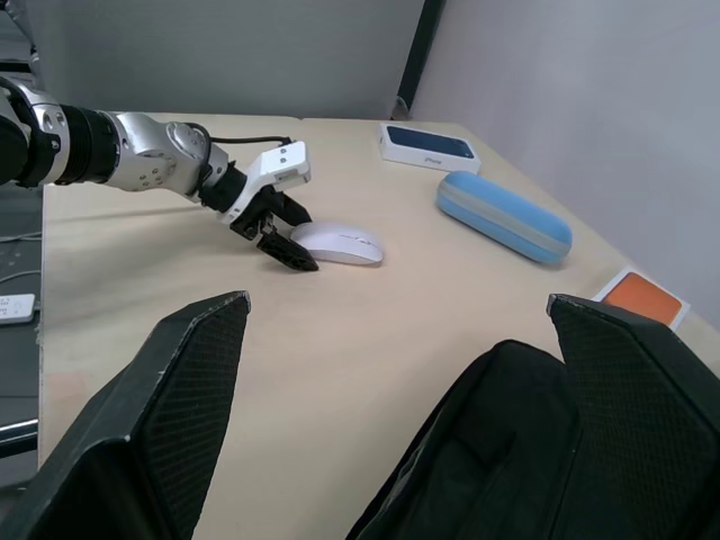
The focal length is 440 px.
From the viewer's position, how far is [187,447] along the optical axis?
68mm

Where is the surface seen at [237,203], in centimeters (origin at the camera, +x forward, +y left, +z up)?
(43.5, 12.0, 6.4)

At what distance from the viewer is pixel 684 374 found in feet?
0.212

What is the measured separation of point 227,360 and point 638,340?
7.4 centimetres

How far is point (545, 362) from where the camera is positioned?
38.5 cm

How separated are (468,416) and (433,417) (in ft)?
0.177

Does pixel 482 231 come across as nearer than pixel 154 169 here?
No

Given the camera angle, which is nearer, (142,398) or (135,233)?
(142,398)

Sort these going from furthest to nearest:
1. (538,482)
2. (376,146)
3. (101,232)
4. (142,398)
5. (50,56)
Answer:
(376,146), (50,56), (101,232), (538,482), (142,398)

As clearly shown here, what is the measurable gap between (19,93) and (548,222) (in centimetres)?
58.8

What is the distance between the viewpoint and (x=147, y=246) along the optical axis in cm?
44.3

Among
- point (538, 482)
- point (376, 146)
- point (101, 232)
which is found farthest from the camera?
point (376, 146)

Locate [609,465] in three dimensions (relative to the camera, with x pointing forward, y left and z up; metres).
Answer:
(0.079, -0.045, -0.035)

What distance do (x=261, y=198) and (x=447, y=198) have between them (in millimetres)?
301

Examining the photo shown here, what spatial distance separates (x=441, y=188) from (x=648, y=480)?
60.1 cm

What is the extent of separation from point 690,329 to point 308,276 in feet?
1.702

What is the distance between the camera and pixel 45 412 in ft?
0.997

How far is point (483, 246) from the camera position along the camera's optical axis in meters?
0.606

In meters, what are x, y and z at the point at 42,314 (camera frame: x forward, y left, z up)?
(0.359, 0.261, -0.038)

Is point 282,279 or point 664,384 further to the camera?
point 282,279

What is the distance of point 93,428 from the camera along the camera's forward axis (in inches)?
2.28

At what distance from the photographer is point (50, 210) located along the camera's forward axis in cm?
44.9

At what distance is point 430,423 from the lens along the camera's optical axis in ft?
1.226
